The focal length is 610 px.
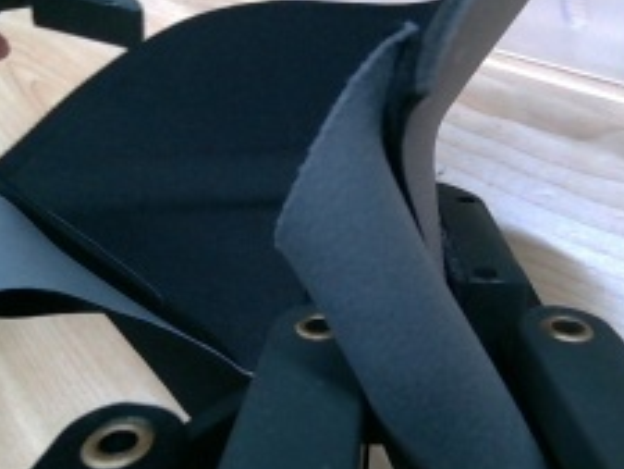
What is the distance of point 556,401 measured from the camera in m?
0.064

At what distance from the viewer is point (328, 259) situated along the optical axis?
0.205ft

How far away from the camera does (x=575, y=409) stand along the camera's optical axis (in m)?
0.061

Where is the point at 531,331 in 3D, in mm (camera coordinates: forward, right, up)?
(75, 28, -12)

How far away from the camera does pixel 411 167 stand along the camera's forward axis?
0.074 meters

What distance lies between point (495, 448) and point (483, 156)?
0.639ft

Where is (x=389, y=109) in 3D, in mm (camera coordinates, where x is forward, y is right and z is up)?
(69, 9, 14)

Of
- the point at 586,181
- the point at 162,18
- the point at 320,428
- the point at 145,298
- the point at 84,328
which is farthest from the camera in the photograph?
the point at 162,18

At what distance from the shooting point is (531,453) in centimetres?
6.3

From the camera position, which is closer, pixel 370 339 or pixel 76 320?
pixel 370 339

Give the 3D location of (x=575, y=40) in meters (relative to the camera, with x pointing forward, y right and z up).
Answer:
(0.233, 0.107, 0.079)

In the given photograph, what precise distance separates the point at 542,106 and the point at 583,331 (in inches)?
7.57

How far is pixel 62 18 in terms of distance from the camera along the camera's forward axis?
0.200 metres

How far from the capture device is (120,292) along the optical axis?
7.10 inches

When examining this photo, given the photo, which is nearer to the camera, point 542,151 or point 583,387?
point 583,387

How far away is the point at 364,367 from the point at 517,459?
0.018 m

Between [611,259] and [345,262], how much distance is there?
170mm

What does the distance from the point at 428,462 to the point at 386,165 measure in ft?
0.106

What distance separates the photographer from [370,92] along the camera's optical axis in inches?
2.59

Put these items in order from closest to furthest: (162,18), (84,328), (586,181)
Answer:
(586,181) → (84,328) → (162,18)

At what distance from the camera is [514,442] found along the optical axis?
0.063m

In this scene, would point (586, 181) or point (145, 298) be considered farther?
point (586, 181)
